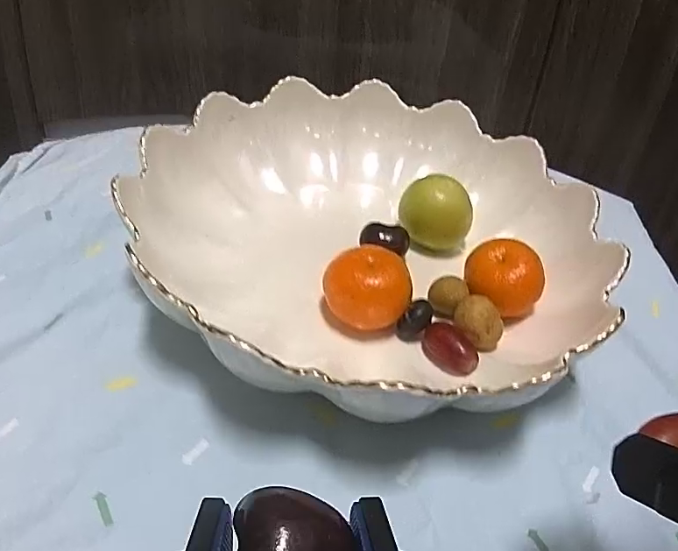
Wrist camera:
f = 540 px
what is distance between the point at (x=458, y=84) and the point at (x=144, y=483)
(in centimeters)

53.9 cm.

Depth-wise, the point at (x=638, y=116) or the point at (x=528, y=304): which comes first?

The point at (x=528, y=304).

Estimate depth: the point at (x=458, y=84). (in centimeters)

58.7 cm.

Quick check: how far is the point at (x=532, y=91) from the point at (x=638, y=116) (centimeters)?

15.4 cm.

